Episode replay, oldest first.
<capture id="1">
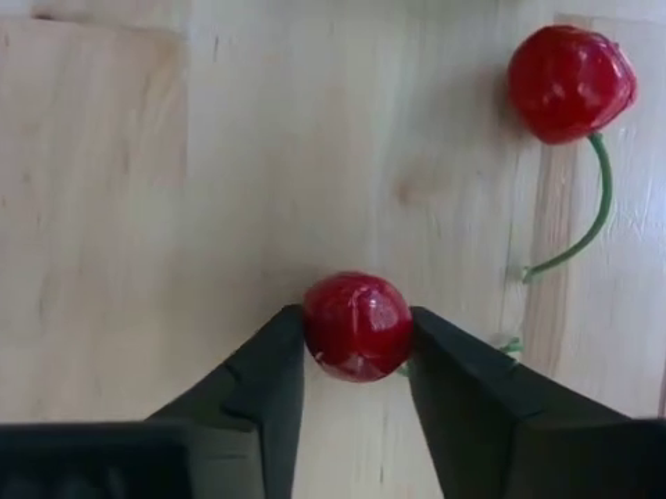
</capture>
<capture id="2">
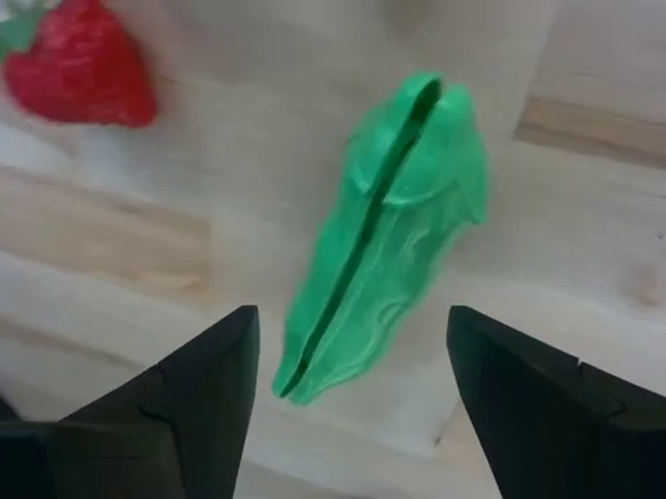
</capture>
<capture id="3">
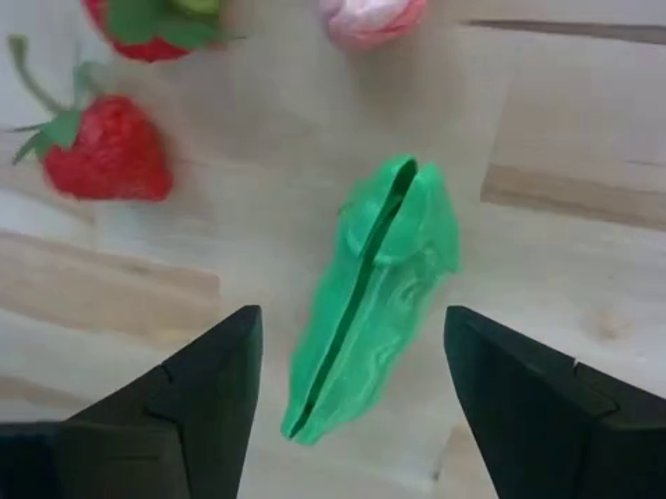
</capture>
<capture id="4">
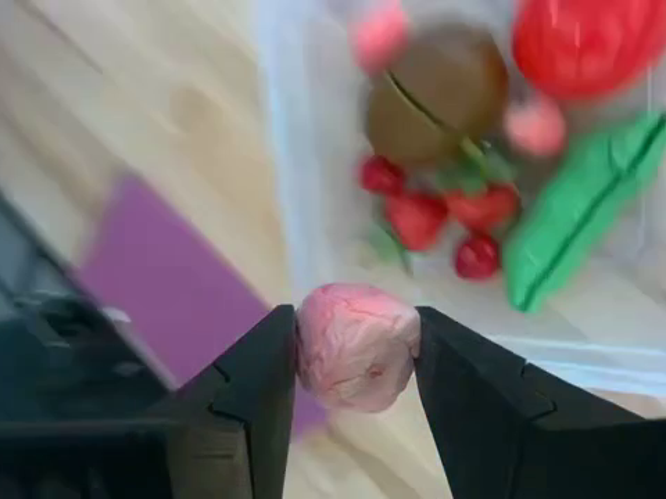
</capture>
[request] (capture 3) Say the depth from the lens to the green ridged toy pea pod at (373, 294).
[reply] about 11.3 centimeters
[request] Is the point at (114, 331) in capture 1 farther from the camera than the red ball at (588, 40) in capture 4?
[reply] no
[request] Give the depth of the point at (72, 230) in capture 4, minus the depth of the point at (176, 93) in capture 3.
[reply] 26.7 centimeters
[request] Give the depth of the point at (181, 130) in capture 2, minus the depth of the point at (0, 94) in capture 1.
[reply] 3.5 centimeters
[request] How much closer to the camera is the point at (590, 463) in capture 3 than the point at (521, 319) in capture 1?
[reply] 5.8 centimeters
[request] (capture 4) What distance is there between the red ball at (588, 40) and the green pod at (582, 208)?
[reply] about 6.1 centimeters
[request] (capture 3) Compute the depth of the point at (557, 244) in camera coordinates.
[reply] about 12.9 centimeters
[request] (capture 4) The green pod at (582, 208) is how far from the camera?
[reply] about 17.9 centimeters
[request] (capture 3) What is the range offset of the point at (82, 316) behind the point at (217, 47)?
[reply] about 6.5 centimeters
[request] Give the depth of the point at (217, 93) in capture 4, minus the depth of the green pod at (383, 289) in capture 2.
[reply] 18.5 centimeters
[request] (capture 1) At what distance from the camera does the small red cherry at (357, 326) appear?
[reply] about 9.3 centimeters
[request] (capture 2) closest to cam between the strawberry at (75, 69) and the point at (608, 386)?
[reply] the point at (608, 386)
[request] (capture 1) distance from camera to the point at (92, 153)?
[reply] about 10.1 centimeters
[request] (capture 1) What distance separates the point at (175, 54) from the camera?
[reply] about 10.1 centimeters
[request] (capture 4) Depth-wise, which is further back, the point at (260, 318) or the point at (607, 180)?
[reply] the point at (260, 318)
